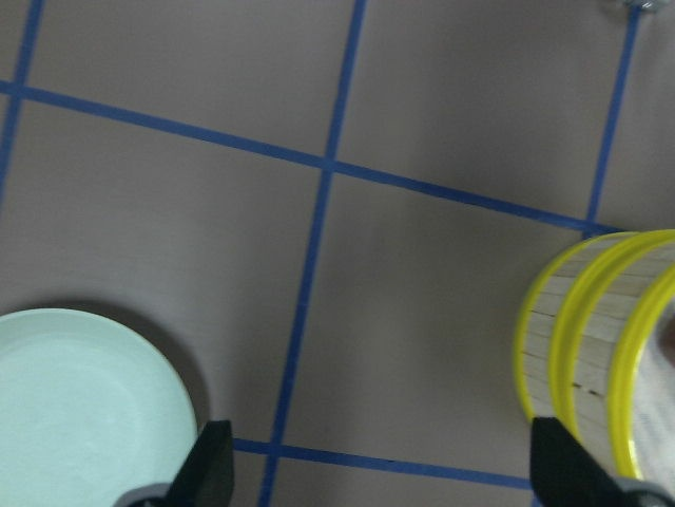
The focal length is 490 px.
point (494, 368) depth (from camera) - 441 mm.
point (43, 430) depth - 379 mm.
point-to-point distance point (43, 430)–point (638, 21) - 629 mm.
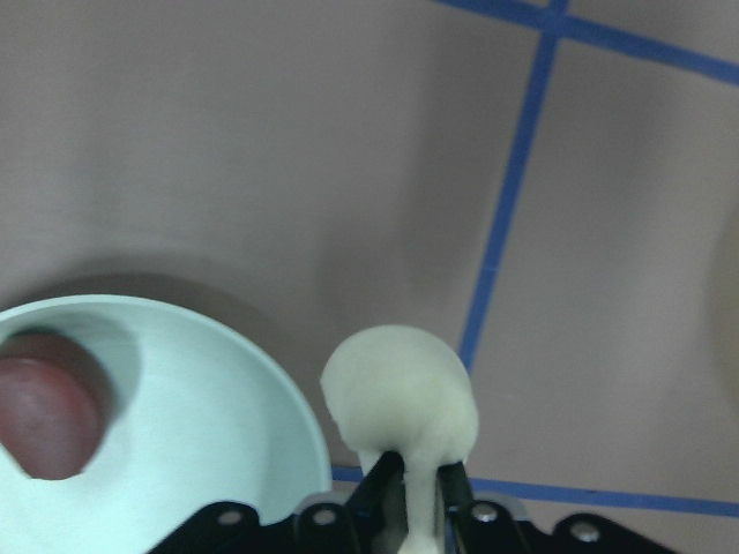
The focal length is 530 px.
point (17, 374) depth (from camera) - 217 mm.
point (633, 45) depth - 256 mm.
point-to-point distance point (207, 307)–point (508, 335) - 154 mm.
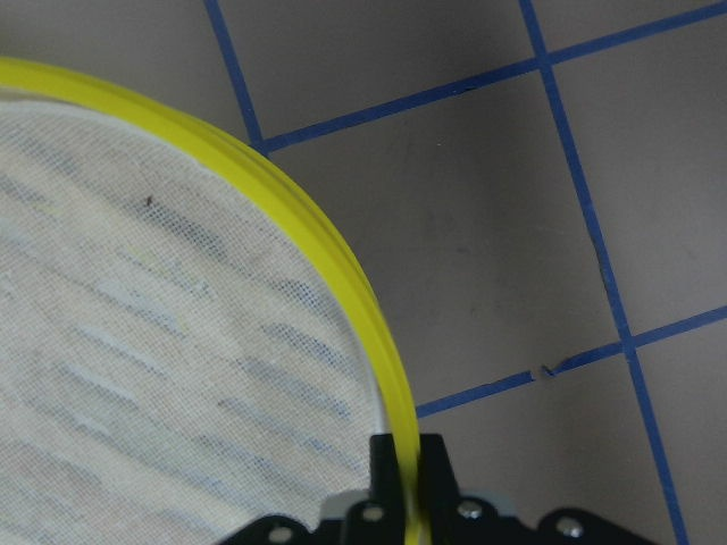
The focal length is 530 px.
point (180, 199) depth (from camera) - 154 mm.
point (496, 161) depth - 419 mm.
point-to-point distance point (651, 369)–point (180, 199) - 414 mm.
